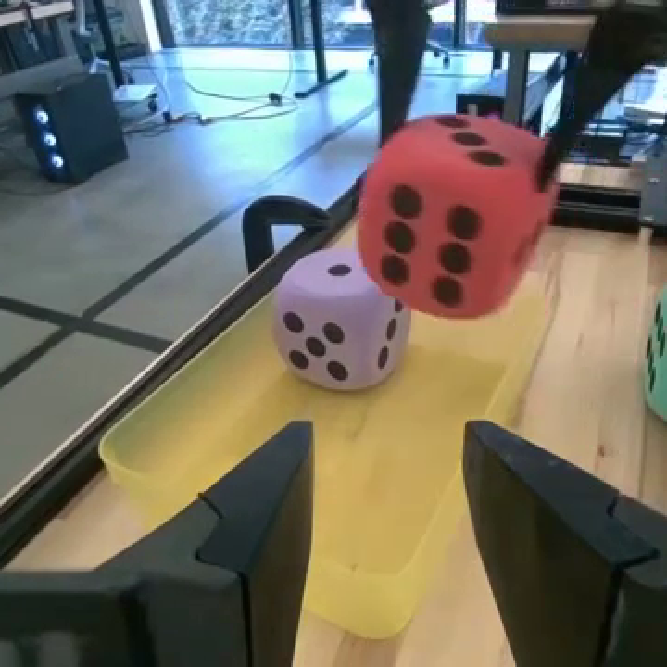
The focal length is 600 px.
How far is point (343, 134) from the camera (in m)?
3.740
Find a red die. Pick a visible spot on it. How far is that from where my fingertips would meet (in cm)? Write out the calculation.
Where the fingertips would meet: at (396, 444), depth ≈ 11.0 cm
Red die: at (454, 215), depth ≈ 26.6 cm
Ahead = object depth - fingertip depth = 26.6 - 11.0 = 15.6 cm
Right of the fingertips ≈ 4.0 cm
Down from the fingertips ≈ -7.4 cm
Distance = √(ahead² + right² + down²) = √(15.6² + 4.0² + (-7.4)²) = 17.7 cm
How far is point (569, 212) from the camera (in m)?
0.633
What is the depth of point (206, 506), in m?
0.072
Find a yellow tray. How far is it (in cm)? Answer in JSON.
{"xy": [388, 428], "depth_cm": 41.3}
